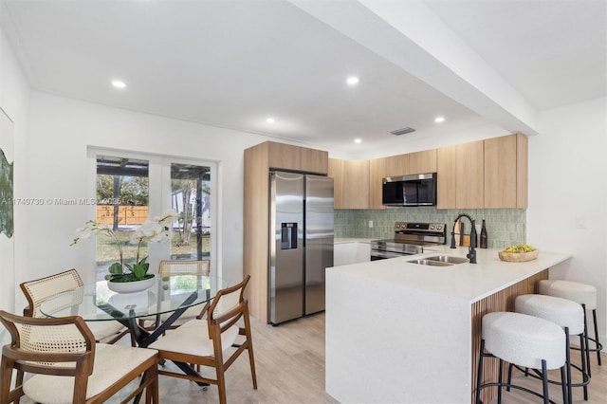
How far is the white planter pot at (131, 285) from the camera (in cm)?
208.2
